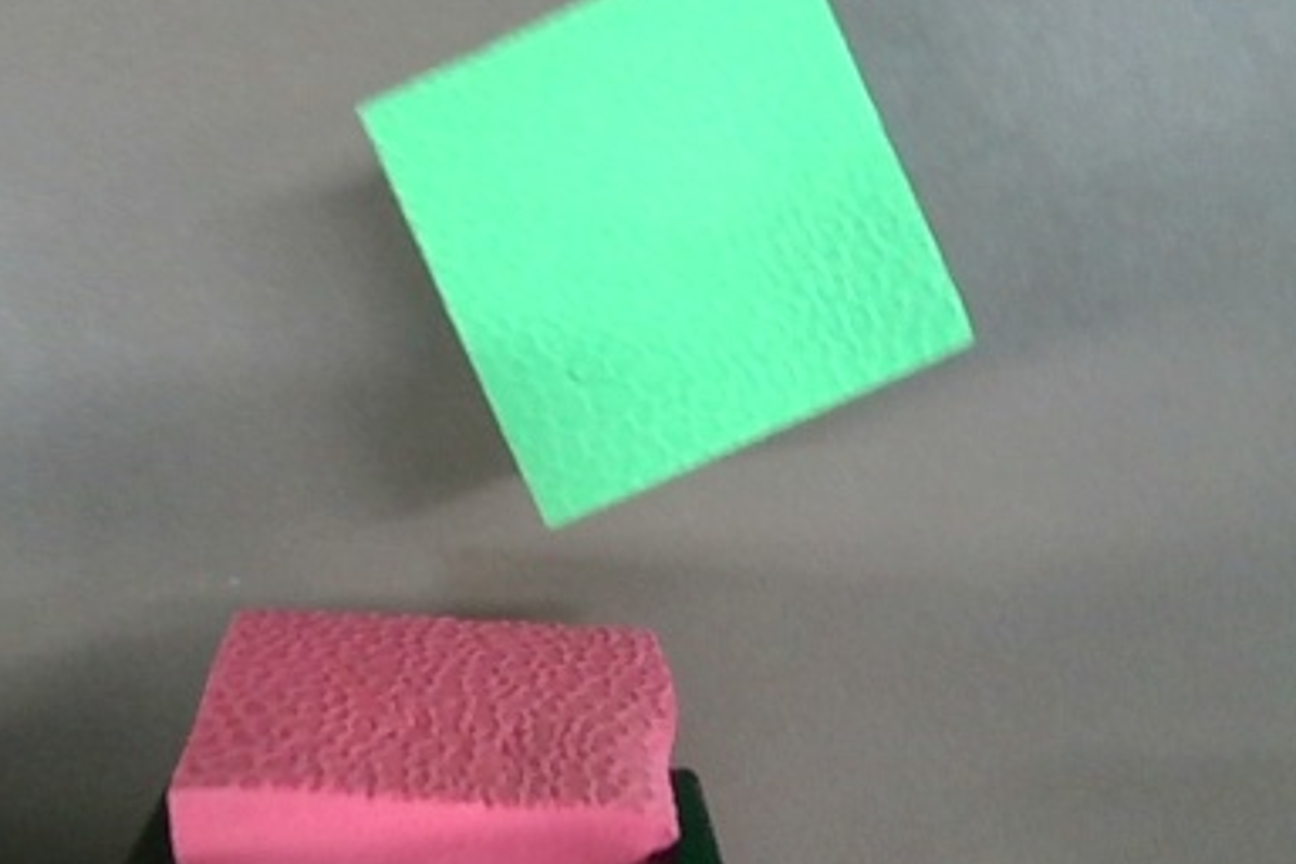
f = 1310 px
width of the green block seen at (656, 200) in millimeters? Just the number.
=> 59
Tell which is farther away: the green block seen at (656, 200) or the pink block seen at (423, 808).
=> green block
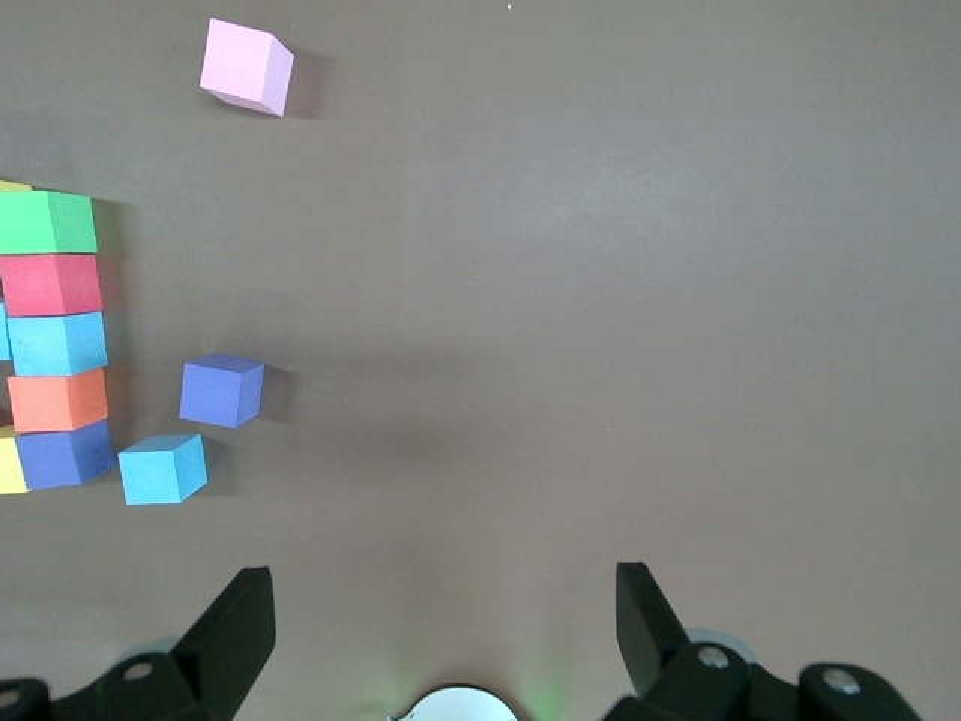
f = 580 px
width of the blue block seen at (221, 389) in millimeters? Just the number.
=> 79
